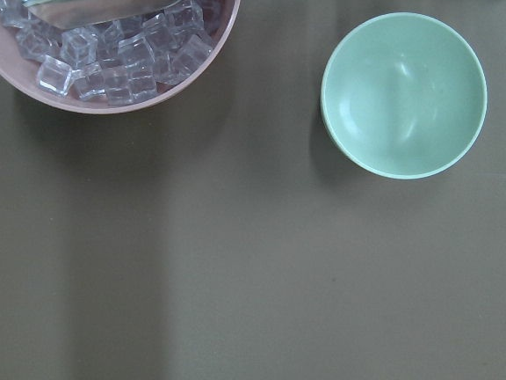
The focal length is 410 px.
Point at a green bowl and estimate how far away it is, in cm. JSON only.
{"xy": [403, 94], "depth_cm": 37.3}
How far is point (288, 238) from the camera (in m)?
0.376
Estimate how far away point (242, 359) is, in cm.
37.2
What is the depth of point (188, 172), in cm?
37.5
